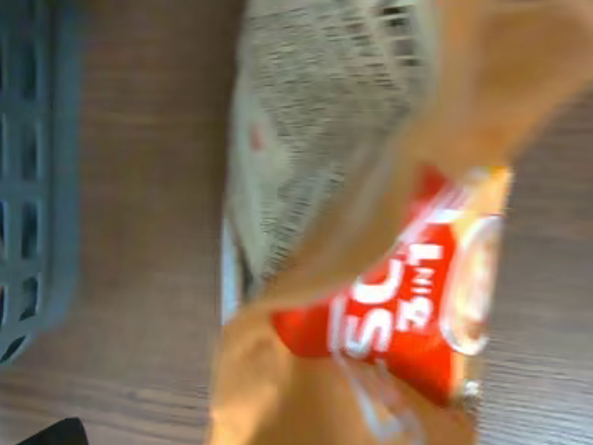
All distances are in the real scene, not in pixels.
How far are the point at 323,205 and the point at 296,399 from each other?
0.049 m

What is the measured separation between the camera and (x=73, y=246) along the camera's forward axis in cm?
32.0

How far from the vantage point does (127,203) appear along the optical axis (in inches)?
12.40

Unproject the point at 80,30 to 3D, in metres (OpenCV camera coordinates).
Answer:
(-0.114, -0.103, 0.316)

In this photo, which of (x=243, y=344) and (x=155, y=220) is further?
(x=155, y=220)

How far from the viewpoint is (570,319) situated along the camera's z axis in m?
0.254

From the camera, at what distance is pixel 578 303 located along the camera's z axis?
253mm

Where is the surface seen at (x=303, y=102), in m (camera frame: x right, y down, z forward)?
(0.002, -0.027, 0.122)

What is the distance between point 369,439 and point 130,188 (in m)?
0.217

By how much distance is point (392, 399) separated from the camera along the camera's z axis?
0.164 m

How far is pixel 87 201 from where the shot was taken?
0.322 metres

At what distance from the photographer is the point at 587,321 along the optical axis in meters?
0.252

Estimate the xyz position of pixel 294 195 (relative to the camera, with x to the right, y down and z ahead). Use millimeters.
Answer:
(0, -6, 128)

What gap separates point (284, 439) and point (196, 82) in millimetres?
222

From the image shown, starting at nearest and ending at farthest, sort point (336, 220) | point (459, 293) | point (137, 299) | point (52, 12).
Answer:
point (336, 220) → point (459, 293) → point (52, 12) → point (137, 299)

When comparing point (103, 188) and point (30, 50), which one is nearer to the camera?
point (30, 50)

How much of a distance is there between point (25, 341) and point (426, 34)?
0.258m

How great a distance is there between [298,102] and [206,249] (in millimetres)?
192

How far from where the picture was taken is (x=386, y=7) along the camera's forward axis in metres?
0.101

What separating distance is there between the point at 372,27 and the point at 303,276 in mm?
53

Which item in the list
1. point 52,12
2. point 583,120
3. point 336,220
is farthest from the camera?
point 52,12

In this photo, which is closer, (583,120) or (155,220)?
(583,120)

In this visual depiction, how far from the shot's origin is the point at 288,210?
0.129 metres
